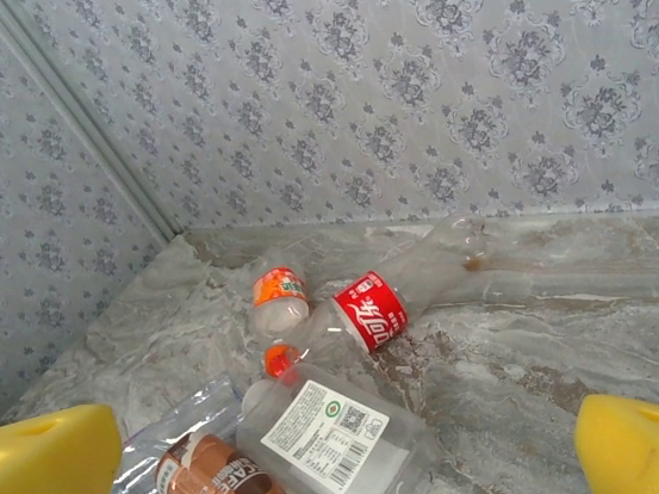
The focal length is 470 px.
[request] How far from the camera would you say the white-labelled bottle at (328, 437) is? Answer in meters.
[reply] roughly 0.329 m
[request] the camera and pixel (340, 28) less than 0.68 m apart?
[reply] yep
